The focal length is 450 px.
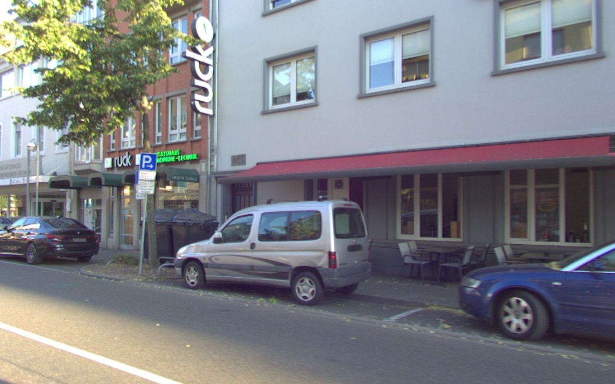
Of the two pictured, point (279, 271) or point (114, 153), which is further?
point (114, 153)

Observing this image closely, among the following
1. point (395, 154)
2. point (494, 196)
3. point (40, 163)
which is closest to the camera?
point (494, 196)

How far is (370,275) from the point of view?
8338mm

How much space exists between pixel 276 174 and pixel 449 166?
167 inches

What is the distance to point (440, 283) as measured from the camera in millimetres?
9747

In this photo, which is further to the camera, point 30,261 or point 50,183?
point 50,183

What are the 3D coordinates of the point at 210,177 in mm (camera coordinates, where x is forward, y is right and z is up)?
(15253, -3297, 462)

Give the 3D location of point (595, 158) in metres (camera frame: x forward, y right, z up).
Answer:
(7.72, 4.72, 0.53)

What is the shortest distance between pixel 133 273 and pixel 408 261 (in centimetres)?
685

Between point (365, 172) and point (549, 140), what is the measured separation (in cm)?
375

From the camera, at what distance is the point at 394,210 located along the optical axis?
460 inches

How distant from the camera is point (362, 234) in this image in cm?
827

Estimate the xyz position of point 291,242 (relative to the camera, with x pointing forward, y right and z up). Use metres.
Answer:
(7.81, -0.28, -0.85)

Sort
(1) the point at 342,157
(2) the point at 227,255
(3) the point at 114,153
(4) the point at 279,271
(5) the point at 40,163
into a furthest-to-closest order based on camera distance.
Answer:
1. (5) the point at 40,163
2. (3) the point at 114,153
3. (1) the point at 342,157
4. (2) the point at 227,255
5. (4) the point at 279,271

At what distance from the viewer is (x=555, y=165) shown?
315 inches

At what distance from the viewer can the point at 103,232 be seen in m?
18.5

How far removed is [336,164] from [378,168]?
71.6 inches

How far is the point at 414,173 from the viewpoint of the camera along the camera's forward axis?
940 centimetres

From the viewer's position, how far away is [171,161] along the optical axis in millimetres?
16072

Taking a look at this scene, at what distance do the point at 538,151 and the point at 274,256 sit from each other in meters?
5.37

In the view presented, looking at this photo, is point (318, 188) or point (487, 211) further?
point (318, 188)

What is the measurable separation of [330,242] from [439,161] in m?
3.38

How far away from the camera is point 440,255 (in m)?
10.9
